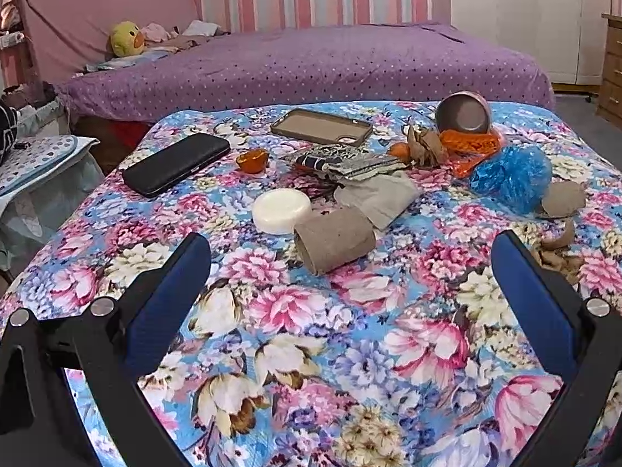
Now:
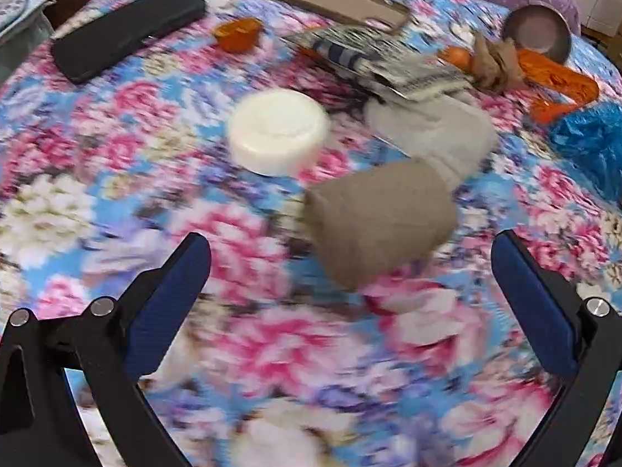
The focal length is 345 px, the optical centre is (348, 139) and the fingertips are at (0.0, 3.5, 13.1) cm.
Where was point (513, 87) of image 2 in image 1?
[443, 160]
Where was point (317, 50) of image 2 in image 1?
[301, 163]
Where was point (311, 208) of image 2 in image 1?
[298, 242]
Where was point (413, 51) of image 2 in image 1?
[364, 152]
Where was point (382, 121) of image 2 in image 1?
[343, 197]
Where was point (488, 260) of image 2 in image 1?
[411, 260]
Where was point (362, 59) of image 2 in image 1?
[325, 163]
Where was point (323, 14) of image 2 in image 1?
[309, 139]
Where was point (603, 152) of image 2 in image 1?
[505, 183]
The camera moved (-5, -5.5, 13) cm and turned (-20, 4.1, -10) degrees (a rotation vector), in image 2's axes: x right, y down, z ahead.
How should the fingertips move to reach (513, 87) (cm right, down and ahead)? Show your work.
Match in image 1: (443, 160)
Lens distortion: too large to triangulate
Depth ≈ 25.8 cm
Right of the camera ≈ 13.6 cm
Down from the camera ≈ -4.3 cm
From the fingertips = (right, down, depth) - fingertips = (13.6, -4.3, 25.8) - (0.0, 3.5, 13.1) = (13.6, -7.8, 12.7) cm
Would the fingertips close on that exact spot? no
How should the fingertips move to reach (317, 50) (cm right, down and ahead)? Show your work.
Match in image 1: (301, 163)
Lens distortion: small
Corrected for the turn = (301, 163) rotated by (20, -4.1, 10) degrees = (280, 29)
Shift in x = 280 - 317 = -37 px
Pixels from centre = 280 - 348 = -68 px
Depth = (focal length · move right - pixels from centre · move ahead) / shift = (345 · (-5) - (-68) · 13) / (-37) = (-1725 - (-884)) / (-37) = -841 / (-37) = 22.7 cm
Right of the camera ≈ -2.1 cm
Down from the camera ≈ -6.0 cm
From the fingertips = (right, down, depth) - fingertips = (-2.1, -6.0, 22.7) - (0.0, 3.5, 13.1) = (-2.1, -9.5, 9.6) cm
Would the fingertips close on that exact spot? no
